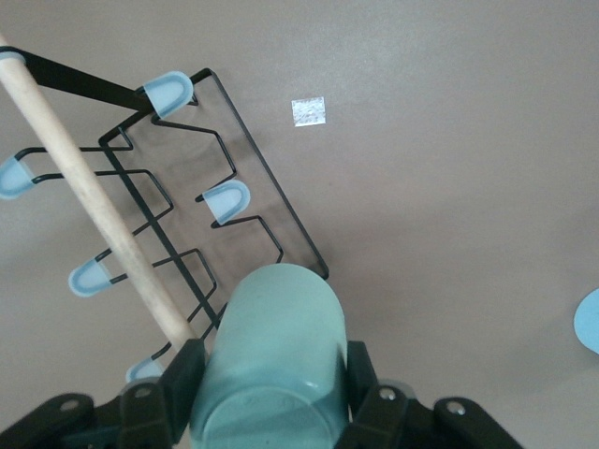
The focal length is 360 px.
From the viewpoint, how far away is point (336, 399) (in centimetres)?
12.2

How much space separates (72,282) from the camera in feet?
0.738

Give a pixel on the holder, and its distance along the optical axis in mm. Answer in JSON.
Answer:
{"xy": [270, 172], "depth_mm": 351}

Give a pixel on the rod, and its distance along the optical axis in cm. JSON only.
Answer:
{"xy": [94, 196], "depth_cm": 18.8}

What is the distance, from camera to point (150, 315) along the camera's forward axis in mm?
393

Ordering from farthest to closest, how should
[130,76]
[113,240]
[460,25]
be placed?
[130,76]
[460,25]
[113,240]

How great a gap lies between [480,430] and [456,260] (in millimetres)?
281

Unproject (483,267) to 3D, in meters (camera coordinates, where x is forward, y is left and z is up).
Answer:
(0.355, -0.179, -0.040)

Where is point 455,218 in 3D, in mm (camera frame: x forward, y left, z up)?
(347, -148, 7)

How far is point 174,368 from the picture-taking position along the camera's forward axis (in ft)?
0.426

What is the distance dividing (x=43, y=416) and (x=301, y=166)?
281 mm

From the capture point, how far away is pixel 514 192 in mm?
339

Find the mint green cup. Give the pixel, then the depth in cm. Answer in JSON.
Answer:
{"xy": [276, 347], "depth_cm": 13.0}

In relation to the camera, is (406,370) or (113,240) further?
(406,370)

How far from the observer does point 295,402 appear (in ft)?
0.385

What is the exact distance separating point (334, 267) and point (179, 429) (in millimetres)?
256

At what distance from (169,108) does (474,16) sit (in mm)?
276

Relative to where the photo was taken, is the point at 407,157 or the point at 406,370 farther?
the point at 406,370

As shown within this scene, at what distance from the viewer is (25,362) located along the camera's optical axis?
1.356ft

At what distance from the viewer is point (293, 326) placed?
14.5cm
